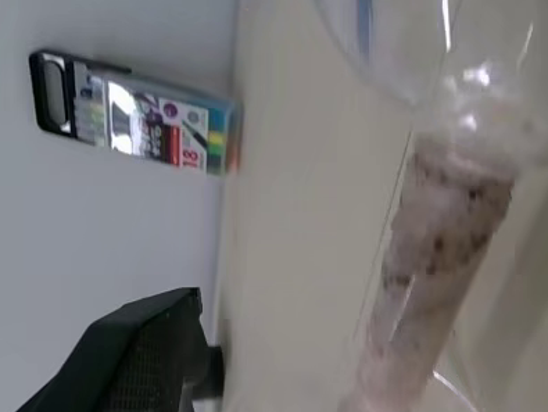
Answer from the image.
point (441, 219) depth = 0.09 m
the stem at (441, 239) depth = 0.10 m
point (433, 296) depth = 0.10 m
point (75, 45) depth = 0.54 m
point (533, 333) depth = 0.10 m
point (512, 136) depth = 0.09 m
